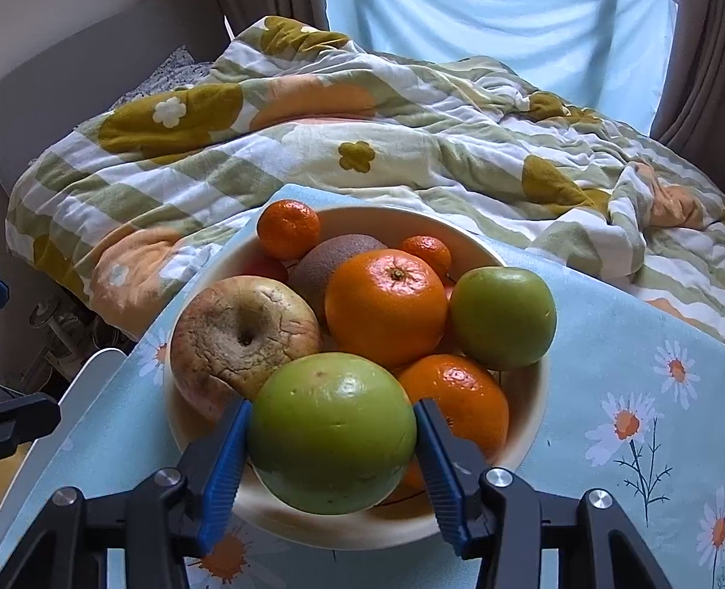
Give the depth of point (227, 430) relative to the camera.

Somewhere near 9.3 centimeters.

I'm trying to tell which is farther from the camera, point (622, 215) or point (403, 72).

Farther: point (403, 72)

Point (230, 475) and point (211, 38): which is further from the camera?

Point (211, 38) is the more distant one.

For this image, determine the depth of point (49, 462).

Around 14.1 centimeters.

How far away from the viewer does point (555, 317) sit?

15.0 centimeters.

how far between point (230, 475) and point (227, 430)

They're about 1.4 centimeters apart.

